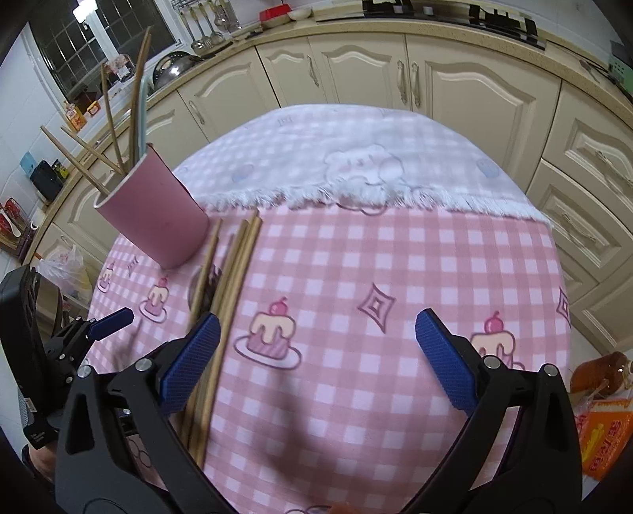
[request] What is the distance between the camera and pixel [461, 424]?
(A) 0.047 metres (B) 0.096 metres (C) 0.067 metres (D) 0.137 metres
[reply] B
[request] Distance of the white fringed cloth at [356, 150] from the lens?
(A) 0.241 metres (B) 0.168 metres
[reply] A
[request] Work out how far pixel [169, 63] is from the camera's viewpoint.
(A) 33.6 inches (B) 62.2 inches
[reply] A
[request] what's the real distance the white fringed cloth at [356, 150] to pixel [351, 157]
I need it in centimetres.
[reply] 1.3 centimetres
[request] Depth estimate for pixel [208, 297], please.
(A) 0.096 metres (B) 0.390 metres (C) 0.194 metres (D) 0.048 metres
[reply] C
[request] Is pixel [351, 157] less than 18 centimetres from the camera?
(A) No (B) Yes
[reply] A
